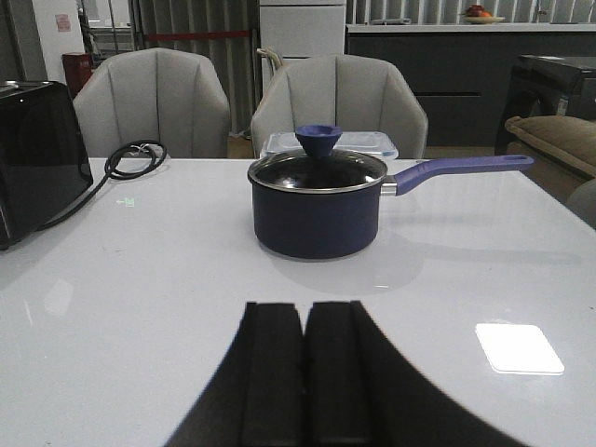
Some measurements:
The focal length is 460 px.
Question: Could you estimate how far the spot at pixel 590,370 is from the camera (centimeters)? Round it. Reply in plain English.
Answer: 37 cm.

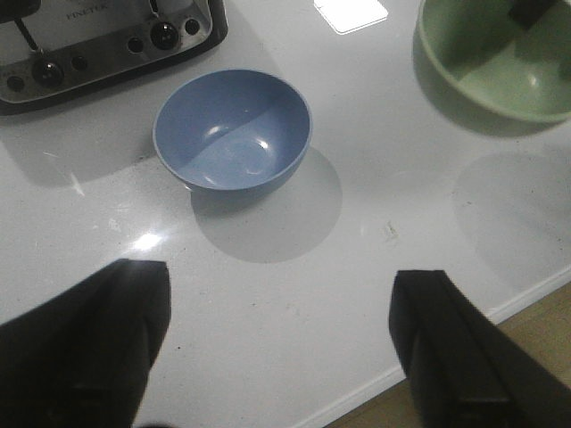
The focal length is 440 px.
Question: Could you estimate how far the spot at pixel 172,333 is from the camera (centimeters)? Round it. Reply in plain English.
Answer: 33 cm.

